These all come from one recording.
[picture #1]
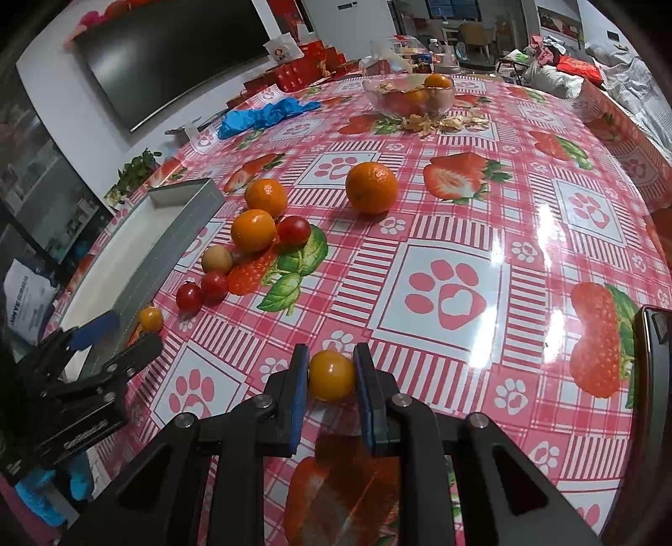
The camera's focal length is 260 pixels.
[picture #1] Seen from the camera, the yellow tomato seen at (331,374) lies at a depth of 10.1 centimeters.
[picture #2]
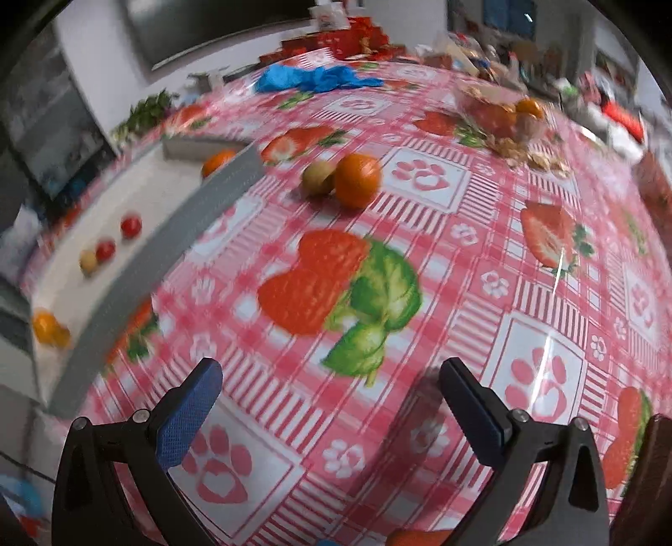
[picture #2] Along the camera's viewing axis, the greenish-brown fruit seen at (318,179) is 16.8 centimeters out.
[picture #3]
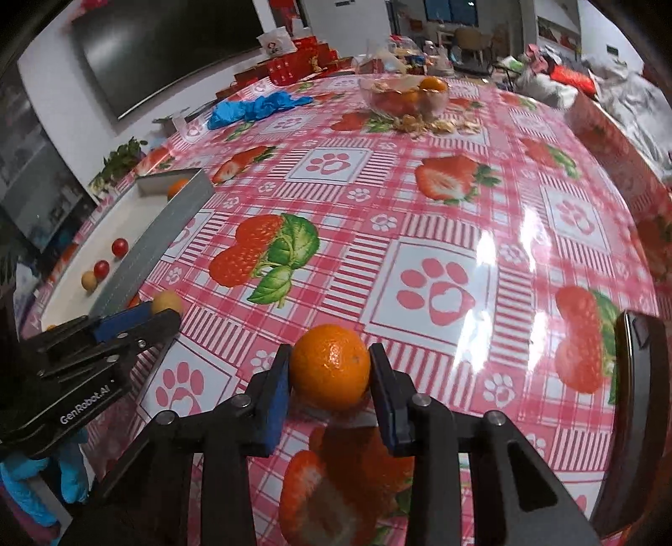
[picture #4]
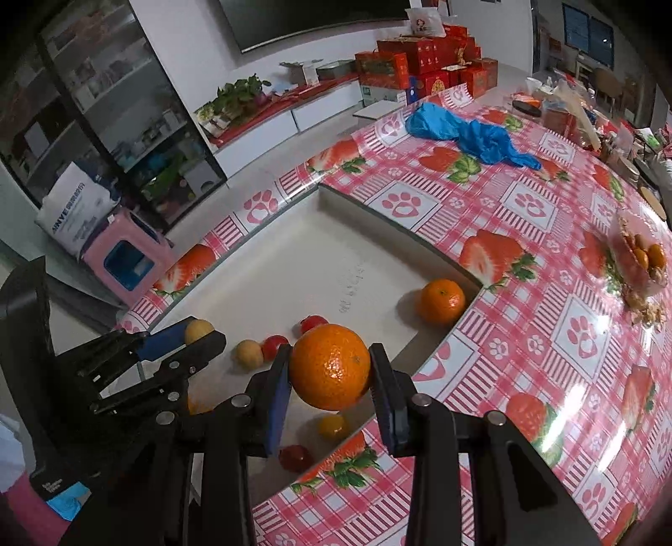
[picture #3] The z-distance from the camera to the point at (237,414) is 7.0 centimeters.
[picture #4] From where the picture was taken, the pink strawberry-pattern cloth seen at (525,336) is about 17.7 centimeters away.
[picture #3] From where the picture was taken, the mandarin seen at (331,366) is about 9.7 centimeters away.
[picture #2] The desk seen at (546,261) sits 13.2 centimeters from the camera.
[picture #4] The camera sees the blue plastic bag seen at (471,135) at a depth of 31.1 centimeters.
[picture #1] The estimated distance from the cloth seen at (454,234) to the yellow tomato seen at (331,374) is 12.2 centimeters.
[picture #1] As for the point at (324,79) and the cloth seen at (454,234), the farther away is the point at (324,79).
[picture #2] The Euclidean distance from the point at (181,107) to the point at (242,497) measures 205.2 centimeters.
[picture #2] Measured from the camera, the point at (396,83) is 32.4 centimeters away.
